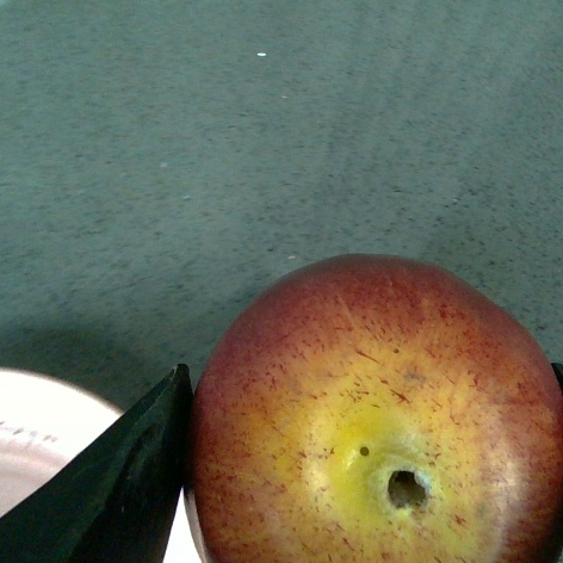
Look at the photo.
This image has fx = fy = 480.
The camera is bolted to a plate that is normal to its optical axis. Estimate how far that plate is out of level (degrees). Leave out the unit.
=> 29
